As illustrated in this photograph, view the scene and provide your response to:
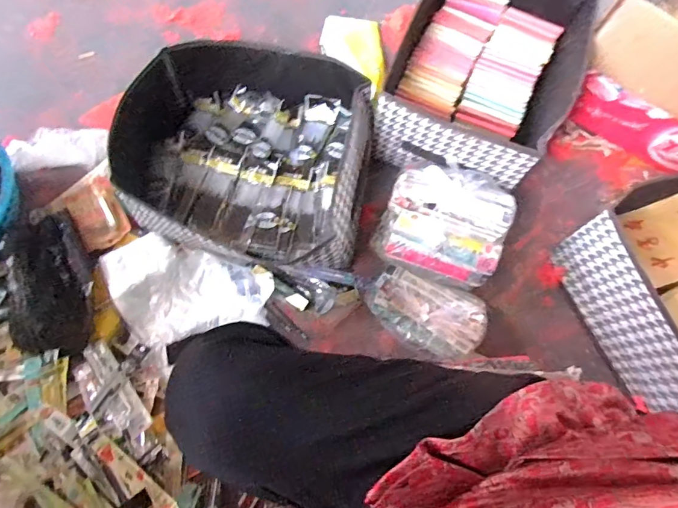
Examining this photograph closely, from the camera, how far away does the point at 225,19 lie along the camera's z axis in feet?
3.339

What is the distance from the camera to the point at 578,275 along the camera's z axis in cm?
76.6

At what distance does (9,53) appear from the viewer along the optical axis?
3.143 feet

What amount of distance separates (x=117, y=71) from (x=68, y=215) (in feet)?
1.353

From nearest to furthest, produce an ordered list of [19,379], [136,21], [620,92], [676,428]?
[676,428] → [19,379] → [620,92] → [136,21]

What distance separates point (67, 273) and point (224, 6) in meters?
0.752

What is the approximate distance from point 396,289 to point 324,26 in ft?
2.183

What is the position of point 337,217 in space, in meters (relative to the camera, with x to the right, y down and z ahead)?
(-0.005, -0.059, 0.679)

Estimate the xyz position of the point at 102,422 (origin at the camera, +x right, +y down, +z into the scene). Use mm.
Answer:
(-360, 257, 608)

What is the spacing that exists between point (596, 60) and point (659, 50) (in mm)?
93

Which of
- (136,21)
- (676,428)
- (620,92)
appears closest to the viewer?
(676,428)

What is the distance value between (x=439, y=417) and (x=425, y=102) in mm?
637

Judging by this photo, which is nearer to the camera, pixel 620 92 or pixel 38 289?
pixel 38 289

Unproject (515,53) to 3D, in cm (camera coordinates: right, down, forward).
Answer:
(35.2, -40.6, 89.2)

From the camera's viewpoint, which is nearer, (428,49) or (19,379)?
(19,379)

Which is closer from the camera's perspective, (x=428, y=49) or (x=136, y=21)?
(x=428, y=49)

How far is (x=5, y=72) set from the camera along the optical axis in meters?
0.953

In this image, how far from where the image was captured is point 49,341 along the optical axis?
0.681 meters

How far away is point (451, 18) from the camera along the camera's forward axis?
901mm

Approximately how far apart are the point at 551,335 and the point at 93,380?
79.2 cm

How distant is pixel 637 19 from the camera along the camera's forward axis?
709 mm

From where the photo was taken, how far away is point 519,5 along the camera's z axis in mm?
908

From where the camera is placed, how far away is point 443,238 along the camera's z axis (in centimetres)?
70.7
